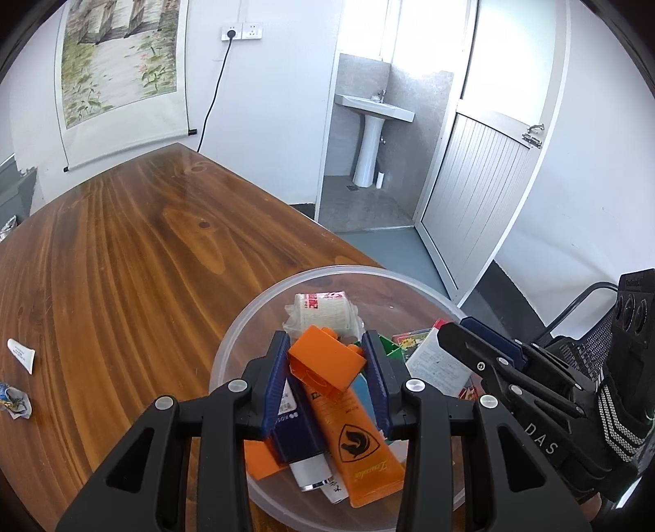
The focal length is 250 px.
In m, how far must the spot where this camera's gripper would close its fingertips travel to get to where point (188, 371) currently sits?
0.128

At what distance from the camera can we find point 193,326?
20.6 cm

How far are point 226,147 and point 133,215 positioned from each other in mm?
864

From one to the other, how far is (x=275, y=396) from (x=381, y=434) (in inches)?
3.19

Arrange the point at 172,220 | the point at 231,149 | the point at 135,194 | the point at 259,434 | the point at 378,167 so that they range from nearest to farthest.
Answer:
1. the point at 259,434
2. the point at 172,220
3. the point at 135,194
4. the point at 231,149
5. the point at 378,167

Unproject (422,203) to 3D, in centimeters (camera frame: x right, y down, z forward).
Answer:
(69.8, -49.7, 163.5)

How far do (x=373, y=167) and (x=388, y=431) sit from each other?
2.283 m

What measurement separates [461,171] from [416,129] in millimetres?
648

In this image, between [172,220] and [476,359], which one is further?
[172,220]

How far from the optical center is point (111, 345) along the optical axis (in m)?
0.171

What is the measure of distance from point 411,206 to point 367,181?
0.525m

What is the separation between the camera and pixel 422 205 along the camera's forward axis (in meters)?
1.635

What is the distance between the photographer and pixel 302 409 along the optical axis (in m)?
0.127

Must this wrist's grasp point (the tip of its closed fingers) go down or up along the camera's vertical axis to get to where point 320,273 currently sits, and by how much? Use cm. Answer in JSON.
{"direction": "up", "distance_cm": 3.5}

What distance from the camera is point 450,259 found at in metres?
1.308

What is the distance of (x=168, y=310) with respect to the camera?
0.212 meters

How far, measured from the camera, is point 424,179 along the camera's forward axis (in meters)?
1.612

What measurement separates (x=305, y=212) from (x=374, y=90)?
135.8 cm

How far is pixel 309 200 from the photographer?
4.526ft

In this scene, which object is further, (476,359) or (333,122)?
(333,122)

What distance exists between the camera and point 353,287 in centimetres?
23.4

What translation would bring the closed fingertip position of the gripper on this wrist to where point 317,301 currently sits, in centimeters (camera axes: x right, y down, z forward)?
(-0.4, -1.3, 6.3)

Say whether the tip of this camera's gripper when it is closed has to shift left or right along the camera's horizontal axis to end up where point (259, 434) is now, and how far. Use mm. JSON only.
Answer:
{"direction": "left", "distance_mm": 19}

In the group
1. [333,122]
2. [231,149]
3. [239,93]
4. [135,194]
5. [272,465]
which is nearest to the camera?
[272,465]

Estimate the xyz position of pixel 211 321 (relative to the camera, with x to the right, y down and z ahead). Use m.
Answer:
(-0.102, 0.044, 0.213)

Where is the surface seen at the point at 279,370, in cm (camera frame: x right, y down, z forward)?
(-1.7, 3.9, 9.5)
